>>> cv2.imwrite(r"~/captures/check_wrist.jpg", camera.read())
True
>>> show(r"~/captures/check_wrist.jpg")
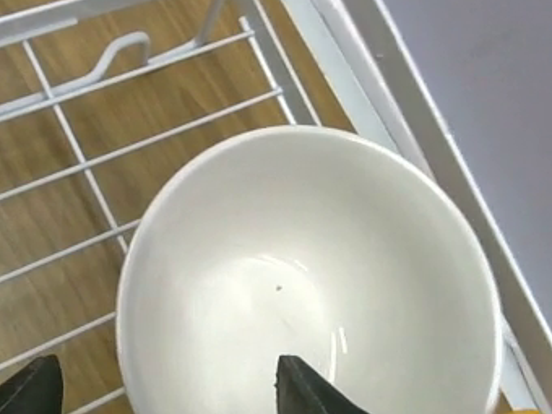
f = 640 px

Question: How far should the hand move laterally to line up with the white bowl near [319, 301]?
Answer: 5.2cm to the right

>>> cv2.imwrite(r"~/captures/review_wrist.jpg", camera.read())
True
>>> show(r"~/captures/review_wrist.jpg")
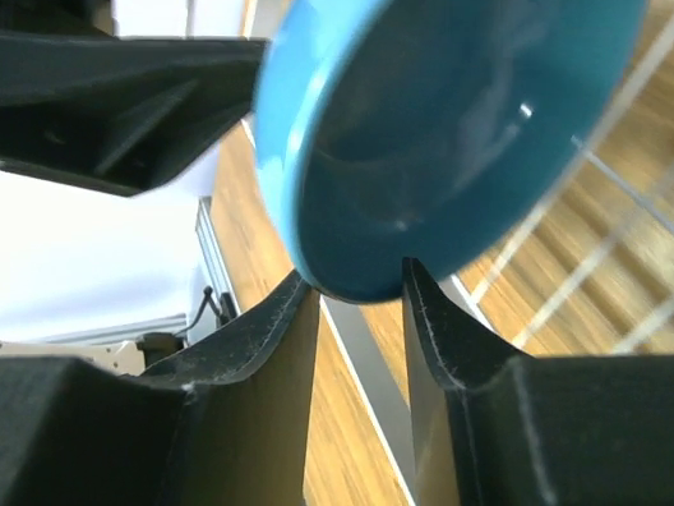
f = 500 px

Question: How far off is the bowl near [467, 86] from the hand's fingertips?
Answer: 7.1cm

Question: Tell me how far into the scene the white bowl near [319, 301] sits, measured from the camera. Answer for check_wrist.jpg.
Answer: 22.9cm

